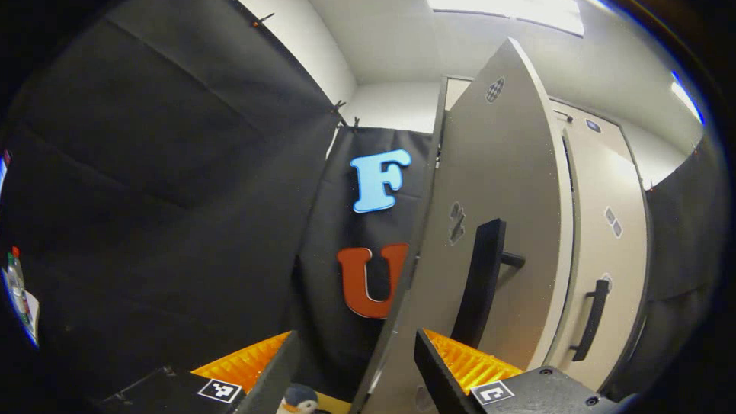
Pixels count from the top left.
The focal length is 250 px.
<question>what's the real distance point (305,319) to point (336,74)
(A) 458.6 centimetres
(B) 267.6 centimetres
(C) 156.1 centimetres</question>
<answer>(C)</answer>
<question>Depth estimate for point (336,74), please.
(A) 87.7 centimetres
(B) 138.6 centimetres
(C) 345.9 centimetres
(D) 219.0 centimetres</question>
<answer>(B)</answer>
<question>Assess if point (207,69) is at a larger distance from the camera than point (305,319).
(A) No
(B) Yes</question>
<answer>(A)</answer>
